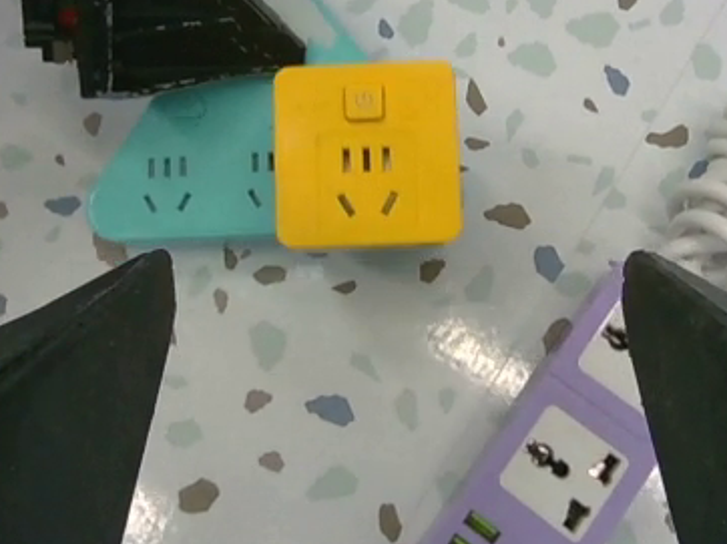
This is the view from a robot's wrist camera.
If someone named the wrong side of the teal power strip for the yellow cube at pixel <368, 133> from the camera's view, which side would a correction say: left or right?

Right.

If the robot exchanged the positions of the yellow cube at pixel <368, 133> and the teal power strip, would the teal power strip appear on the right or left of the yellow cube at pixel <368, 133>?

Right.

